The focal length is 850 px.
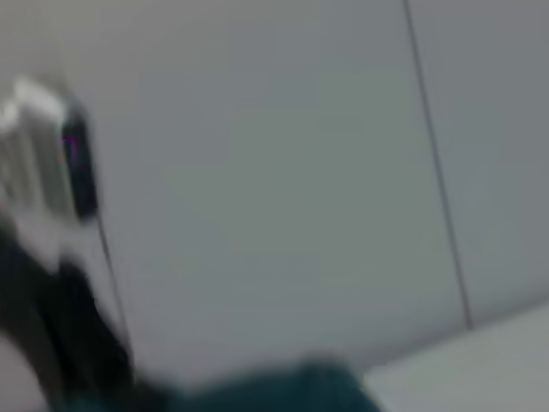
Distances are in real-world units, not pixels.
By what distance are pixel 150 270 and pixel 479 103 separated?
0.455 metres

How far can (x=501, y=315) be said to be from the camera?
1026 millimetres

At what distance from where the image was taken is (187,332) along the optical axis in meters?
0.868

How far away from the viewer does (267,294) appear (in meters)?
0.906

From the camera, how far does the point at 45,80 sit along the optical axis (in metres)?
0.827

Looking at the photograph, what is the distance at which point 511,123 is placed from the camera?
41.33 inches

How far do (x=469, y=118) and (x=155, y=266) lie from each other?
0.427 metres

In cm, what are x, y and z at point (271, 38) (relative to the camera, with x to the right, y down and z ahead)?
(-0.3, -18.0, 92.7)

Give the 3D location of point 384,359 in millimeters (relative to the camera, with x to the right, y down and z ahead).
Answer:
(124, 174, 957)

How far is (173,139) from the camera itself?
0.876 metres

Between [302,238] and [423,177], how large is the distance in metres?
0.173

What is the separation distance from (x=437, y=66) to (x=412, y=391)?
0.419 meters

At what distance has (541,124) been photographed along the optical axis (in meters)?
1.068

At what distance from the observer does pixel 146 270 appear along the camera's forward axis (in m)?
0.856

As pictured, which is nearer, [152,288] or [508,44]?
[152,288]

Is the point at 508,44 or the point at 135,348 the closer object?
the point at 135,348

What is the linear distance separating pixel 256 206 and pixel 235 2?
0.216 meters

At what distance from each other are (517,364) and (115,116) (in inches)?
17.98

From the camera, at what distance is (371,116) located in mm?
970

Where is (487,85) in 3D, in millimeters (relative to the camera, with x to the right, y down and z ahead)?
(262, -149, 1039)

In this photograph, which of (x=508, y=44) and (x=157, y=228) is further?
(x=508, y=44)
